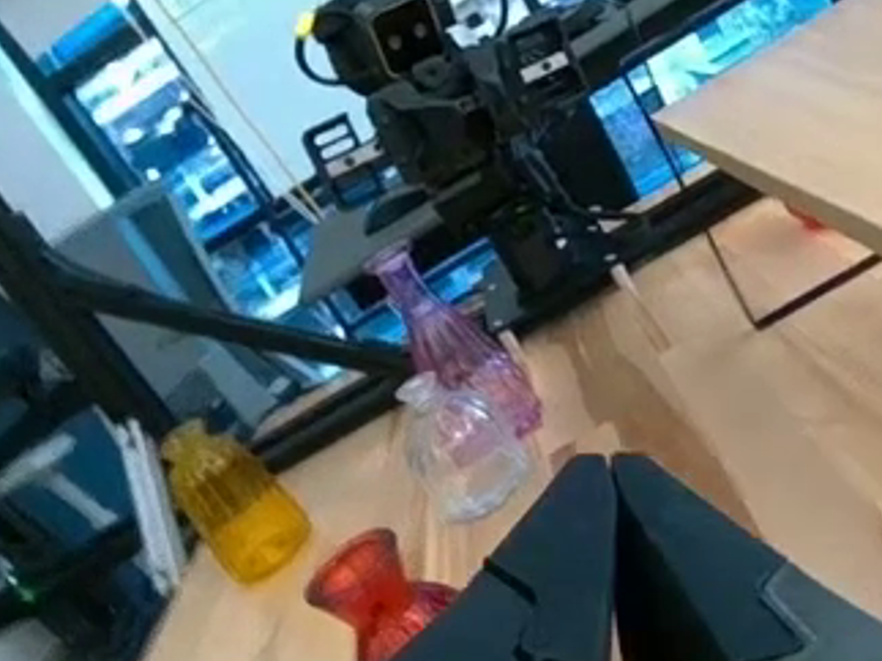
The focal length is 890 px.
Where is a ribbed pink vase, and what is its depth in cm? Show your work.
Location: (460, 353)
Opposite edges: (370, 266), (530, 431)
Size in pixels = sqrt((530 - 370)^2 + (431 - 266)^2) = 230 px
Physical size: about 15.0 cm
Distance = focal length * physical size / size in pixels = 890 * 15.0 / 230 = 58.0 cm
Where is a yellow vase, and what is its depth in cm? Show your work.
Location: (252, 525)
Opposite edges: (173, 436), (283, 560)
Size in pixels = sqrt((283 - 173)^2 + (560 - 436)^2) = 166 px
Physical size: about 11.4 cm
Distance = focal length * physical size / size in pixels = 890 * 11.4 / 166 = 61.1 cm
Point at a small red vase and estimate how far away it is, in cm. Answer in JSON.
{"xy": [361, 591], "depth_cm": 30.9}
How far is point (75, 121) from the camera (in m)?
3.473
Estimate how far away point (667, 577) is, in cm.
7.6
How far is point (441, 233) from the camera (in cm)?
72.9
